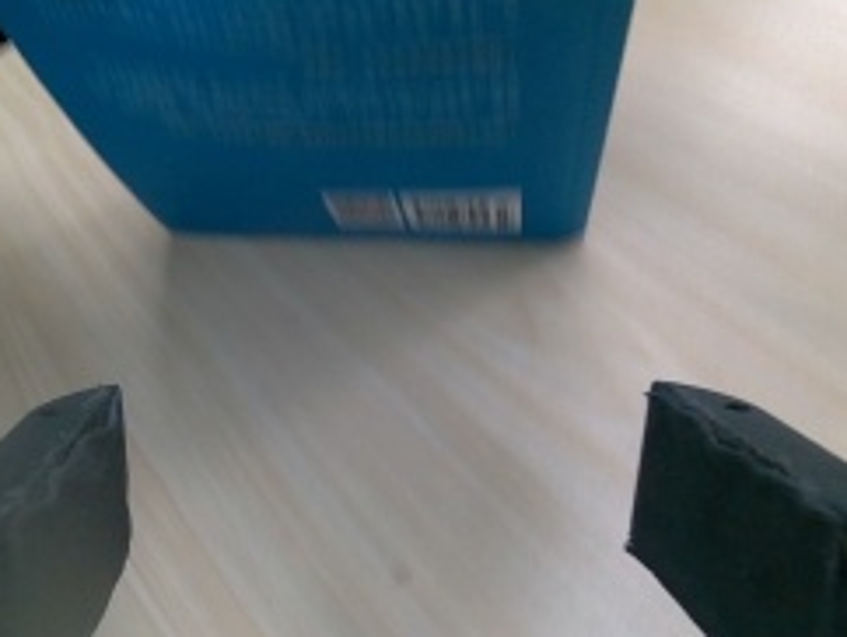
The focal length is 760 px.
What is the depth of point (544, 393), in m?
0.251
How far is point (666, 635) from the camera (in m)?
0.203
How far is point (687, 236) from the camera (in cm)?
27.6
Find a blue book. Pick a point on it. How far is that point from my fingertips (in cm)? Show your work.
Where the fingertips would meet: pixel (377, 432), depth: about 11.2 cm
Blue book: pixel (299, 99), depth: about 23.7 cm
Ahead = object depth - fingertip depth = 23.7 - 11.2 = 12.5 cm
Right of the fingertips: about -1.4 cm
Down from the fingertips: about -9.6 cm
Straight-line distance = sqrt(ahead^2 + right^2 + down^2) = sqrt(12.5^2 + (-1.4)^2 + (-9.6)^2) = 15.8 cm
